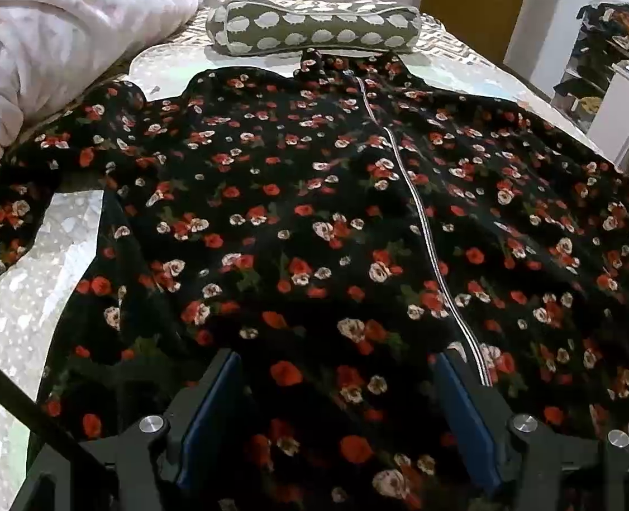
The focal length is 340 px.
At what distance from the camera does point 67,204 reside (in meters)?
0.25

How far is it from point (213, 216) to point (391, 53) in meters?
0.40

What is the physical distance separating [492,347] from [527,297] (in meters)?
0.06

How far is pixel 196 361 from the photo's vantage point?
14.1 centimetres

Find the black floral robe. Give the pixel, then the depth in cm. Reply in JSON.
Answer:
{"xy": [286, 203], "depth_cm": 25.7}

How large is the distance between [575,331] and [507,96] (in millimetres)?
546

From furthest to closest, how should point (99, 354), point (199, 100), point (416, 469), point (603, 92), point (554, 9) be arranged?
point (554, 9)
point (603, 92)
point (199, 100)
point (99, 354)
point (416, 469)

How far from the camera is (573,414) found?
0.14 m

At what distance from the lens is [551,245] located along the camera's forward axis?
0.24m

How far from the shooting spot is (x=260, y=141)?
31.9 cm

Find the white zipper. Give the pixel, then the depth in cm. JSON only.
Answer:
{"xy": [427, 234], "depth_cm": 23.7}

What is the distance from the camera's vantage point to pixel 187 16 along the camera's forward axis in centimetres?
76.5

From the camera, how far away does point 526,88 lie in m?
0.64

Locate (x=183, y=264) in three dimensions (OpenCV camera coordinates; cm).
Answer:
(-8.6, 0.5, 21.3)

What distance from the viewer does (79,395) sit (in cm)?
12.8

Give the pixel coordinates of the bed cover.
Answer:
(0,337)

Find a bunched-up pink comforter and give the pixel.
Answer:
(7,68)

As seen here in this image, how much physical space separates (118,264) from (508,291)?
0.827 feet

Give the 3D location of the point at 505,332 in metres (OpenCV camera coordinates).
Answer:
(0.117, 0.047, 0.184)

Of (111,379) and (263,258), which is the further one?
(263,258)

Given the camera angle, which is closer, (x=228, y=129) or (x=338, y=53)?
(x=228, y=129)
